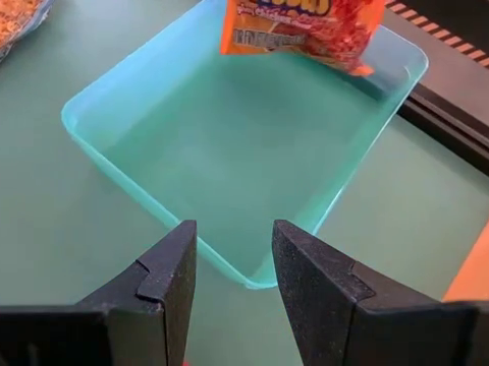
end effector tip to the teal tray at (194, 164) distance: 18.5 centimetres.
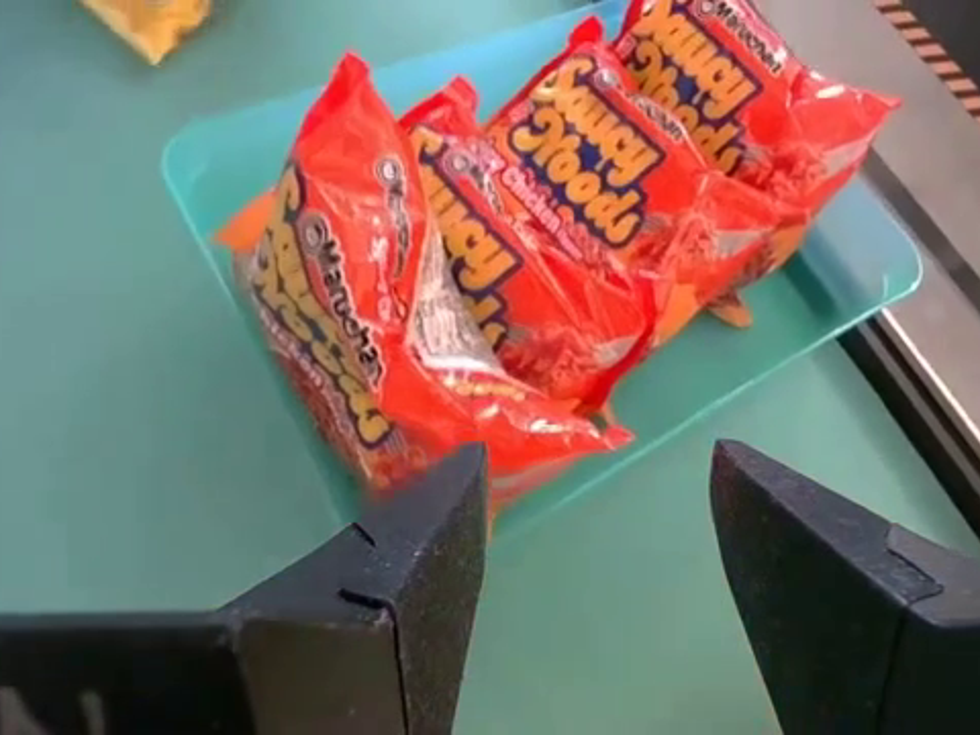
end effector tip to the teal tray at (864, 266) distance: 24.6 centimetres.
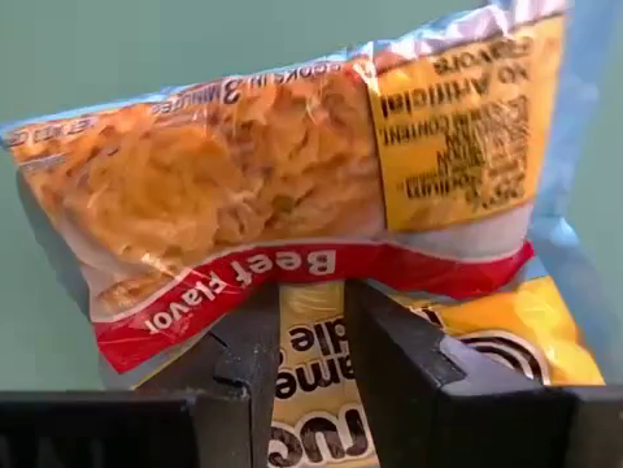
end effector tip to the yellow printed packet at (318, 377) distance: 1.8 centimetres.
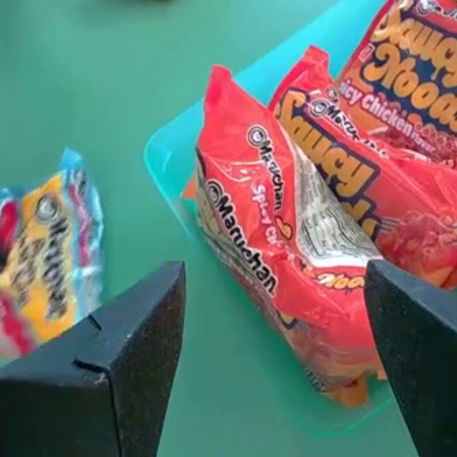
end effector tip to the red packets at (358, 199) distance: 11.6 centimetres.
